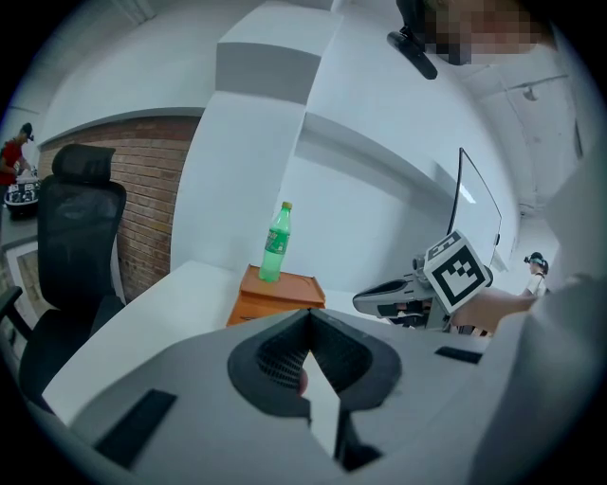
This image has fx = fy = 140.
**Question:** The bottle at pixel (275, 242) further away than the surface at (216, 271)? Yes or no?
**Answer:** No.

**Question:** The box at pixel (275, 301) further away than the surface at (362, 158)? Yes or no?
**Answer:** No.

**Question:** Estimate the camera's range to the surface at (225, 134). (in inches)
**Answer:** It's about 16.7 in away.

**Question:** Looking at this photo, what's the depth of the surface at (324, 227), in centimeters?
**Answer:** It's roughly 73.6 cm from the lens.

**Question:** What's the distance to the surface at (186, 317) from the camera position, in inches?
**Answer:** Somewhere near 9.7 in.

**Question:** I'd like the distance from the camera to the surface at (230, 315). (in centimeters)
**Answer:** About 25.0 cm from the camera.

